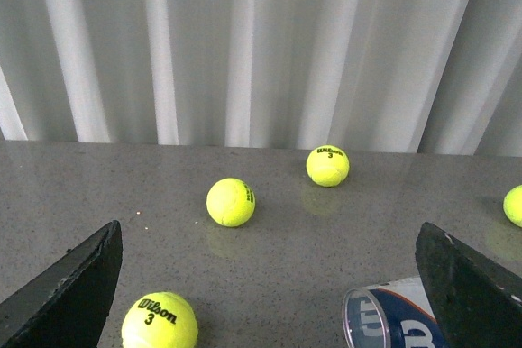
Input: From fingertips to the can at pixel (390, 326), what's the distance? Answer in centimetres.
Output: 23.5
